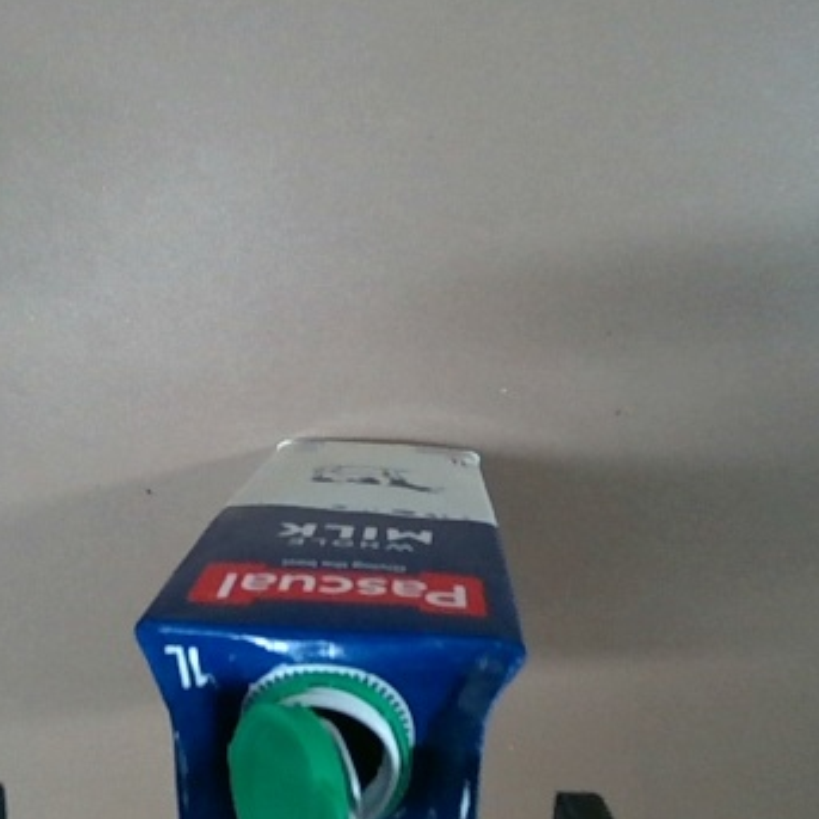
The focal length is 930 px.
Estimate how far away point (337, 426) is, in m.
0.346
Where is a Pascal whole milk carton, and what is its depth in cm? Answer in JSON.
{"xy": [335, 643], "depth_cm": 16.3}
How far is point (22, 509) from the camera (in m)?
0.364
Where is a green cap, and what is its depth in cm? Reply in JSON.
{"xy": [292, 791], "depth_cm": 14.8}
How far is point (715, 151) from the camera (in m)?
0.313
